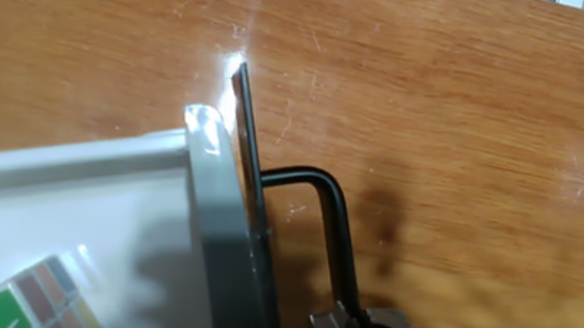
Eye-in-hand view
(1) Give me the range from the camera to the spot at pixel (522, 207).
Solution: 390 millimetres
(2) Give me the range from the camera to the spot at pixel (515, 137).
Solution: 389 millimetres
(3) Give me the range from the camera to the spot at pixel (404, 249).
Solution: 381 millimetres
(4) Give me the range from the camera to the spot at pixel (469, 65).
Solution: 385 millimetres
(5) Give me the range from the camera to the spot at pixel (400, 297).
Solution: 381 millimetres
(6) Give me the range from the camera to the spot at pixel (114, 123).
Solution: 359 millimetres
